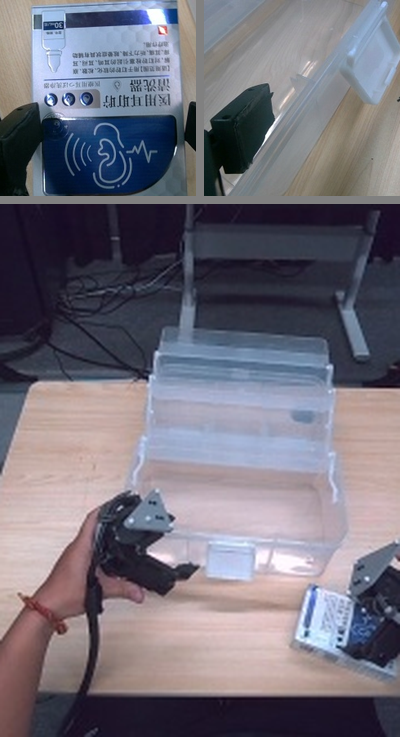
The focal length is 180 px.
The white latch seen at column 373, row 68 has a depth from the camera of 5.8 in.
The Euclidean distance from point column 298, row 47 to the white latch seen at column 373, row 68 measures 5.3 in.
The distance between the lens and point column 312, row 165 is 7.1 in.
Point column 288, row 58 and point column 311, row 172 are 6.0 in apart.
